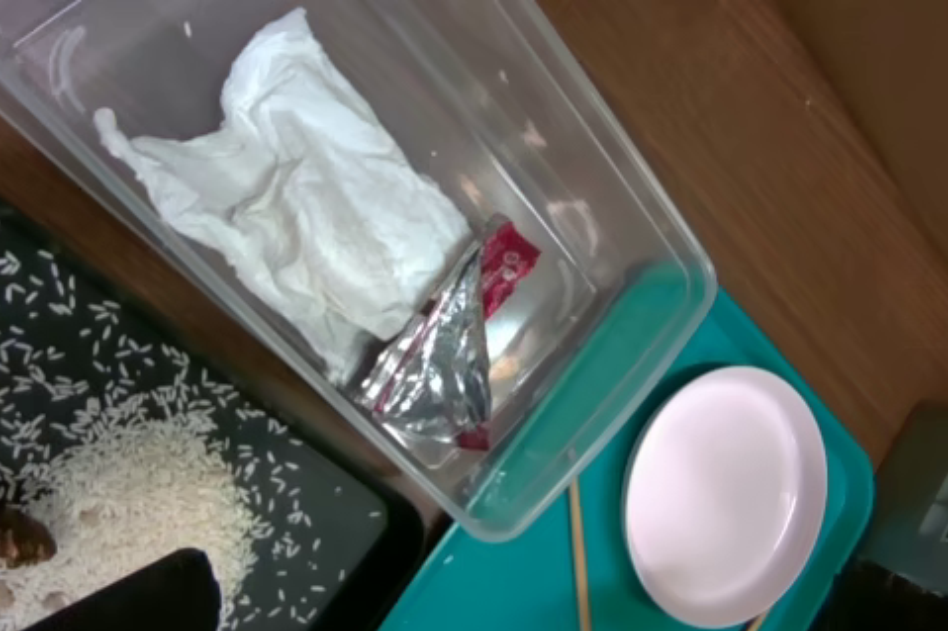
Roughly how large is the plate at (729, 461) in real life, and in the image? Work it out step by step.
Physical span ≈ 18.8 cm
Opposite edges: (726, 368), (726, 626)
Span in pixels = 626 − 368 = 258 px
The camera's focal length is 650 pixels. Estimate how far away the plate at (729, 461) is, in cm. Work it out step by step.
Distance = focal length × physical span ÷ span in pixels = 650 × 18.8 ÷ 258 = 47.4 cm
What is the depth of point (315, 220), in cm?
31.2
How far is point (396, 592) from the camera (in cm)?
36.7
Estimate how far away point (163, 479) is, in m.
0.32
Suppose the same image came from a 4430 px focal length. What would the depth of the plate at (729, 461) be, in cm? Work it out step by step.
Distance = focal length × physical span ÷ span in pixels = 4430 × 18.8 ÷ 258 = 322.8 cm
